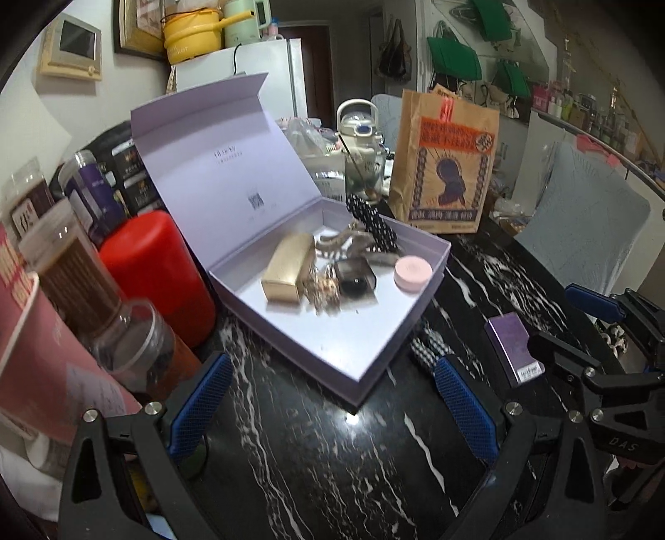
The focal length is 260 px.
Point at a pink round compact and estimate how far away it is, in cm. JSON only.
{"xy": [412, 271], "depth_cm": 31.7}
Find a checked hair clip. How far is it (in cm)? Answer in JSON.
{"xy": [430, 349], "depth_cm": 24.5}
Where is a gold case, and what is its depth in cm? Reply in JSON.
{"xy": [287, 266], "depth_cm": 31.3}
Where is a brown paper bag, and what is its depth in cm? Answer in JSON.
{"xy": [447, 162], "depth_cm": 32.7}
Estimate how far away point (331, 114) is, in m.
3.289
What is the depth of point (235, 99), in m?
0.315
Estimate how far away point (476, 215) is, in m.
0.390
